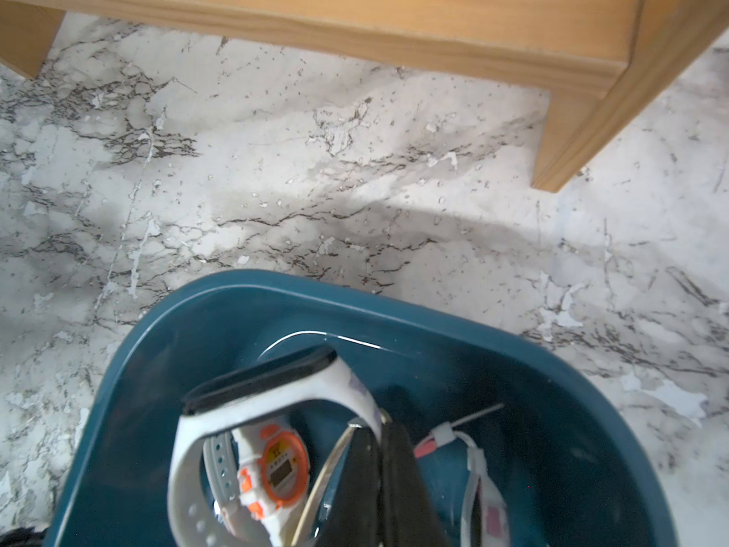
In this photo, of pixel (603, 449) and pixel (149, 296), the one closer to the camera is pixel (603, 449).
Checking pixel (625, 498) against pixel (639, 332), the farther from the camera turns out to be pixel (639, 332).
Pixel (603, 449) lies at a distance from pixel (197, 28) of about 19 cm.
Pixel (197, 28) sits 12 cm from the camera.
